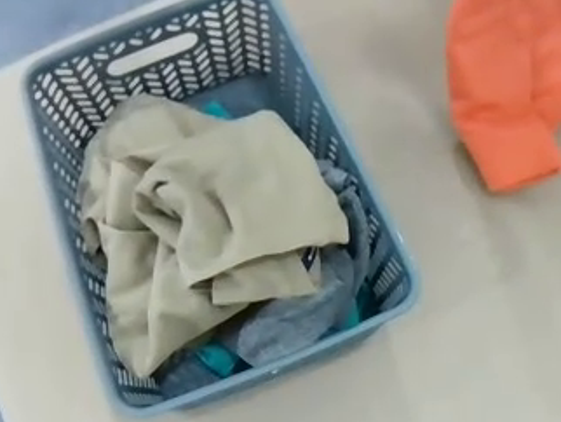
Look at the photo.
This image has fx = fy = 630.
[INFO] the khaki-tan garment at pixel [204, 218] vs the spot at pixel [542, 326] farther: The spot at pixel [542, 326]
[INFO] farther target (the spot at pixel [157, 115], the grey garment at pixel [300, 318]): The spot at pixel [157, 115]
[INFO] depth of the spot at pixel [162, 215]: 0.423 metres
